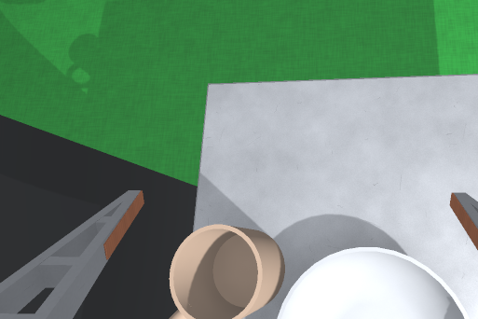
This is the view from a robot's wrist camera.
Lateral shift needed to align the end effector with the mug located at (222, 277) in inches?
2.5 inches left, more or less.
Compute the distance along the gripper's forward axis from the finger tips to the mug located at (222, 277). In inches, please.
6.1 inches forward.
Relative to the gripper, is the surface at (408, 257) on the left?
nope
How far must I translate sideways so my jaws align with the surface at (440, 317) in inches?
Should be 4.2 inches right.
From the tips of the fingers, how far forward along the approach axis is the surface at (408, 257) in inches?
4.8 inches in the pointing direction.
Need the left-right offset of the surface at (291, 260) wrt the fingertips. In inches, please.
Approximately 0.2 inches left.
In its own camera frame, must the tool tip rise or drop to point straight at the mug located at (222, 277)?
Down.
